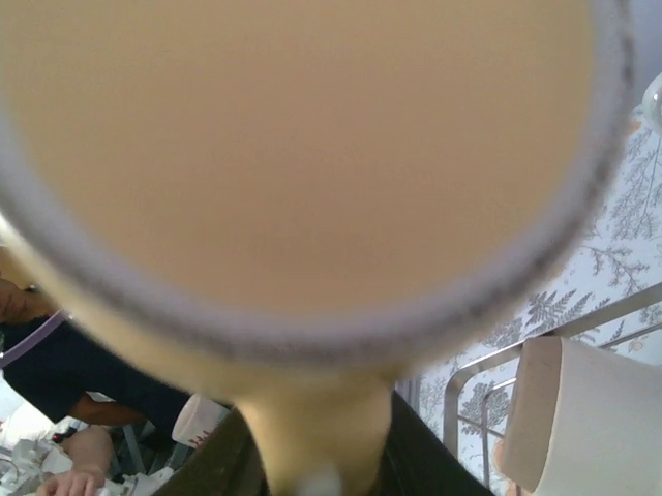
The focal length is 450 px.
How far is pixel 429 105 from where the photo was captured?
2.40 inches

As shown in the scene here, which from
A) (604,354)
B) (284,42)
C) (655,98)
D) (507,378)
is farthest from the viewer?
(507,378)

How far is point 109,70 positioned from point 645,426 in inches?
10.76

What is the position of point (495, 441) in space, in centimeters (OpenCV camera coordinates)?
(15.4, 18.2, 41.8)

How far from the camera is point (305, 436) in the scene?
0.063 meters

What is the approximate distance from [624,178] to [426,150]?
0.506 m

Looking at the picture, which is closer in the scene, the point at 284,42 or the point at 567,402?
the point at 284,42

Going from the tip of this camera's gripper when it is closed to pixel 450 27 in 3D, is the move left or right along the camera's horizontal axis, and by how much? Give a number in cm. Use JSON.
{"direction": "right", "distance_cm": 1.9}

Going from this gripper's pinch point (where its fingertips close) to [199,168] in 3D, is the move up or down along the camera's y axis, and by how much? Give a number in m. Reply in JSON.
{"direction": "up", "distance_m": 0.045}

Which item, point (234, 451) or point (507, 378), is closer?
point (234, 451)

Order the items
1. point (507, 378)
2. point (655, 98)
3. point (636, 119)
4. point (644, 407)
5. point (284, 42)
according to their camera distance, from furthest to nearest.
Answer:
1. point (636, 119)
2. point (507, 378)
3. point (655, 98)
4. point (644, 407)
5. point (284, 42)

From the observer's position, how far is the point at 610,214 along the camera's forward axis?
45.8 cm

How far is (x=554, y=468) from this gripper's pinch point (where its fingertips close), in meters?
0.199

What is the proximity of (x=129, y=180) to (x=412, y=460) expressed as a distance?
0.054m

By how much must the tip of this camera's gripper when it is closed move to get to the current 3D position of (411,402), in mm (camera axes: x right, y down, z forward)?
(100, 156, 455)

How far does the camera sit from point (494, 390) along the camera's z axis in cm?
45.3

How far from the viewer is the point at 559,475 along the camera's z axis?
23.4 cm

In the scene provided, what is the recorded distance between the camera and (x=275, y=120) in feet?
0.197

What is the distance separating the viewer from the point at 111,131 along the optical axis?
0.185 ft

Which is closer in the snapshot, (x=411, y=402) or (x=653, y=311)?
(x=653, y=311)

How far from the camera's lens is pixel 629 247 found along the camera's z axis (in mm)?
418

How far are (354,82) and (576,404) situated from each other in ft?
0.773

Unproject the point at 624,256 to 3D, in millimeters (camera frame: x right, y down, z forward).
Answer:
(270, 8, 417)

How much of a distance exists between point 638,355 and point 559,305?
9.8cm

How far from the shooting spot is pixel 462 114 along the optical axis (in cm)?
6.1

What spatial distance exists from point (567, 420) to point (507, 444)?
0.039 meters

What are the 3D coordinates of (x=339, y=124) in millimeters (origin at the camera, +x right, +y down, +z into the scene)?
(1, -17, 60)
